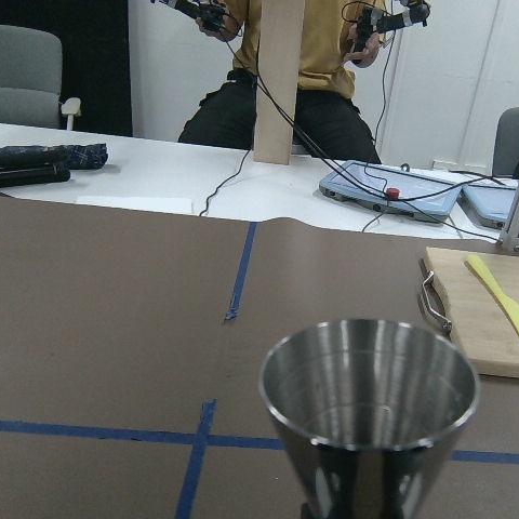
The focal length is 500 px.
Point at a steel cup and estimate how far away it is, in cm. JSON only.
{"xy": [370, 399], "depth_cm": 23.2}
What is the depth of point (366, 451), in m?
0.173
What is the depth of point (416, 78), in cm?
246.6
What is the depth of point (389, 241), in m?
0.724
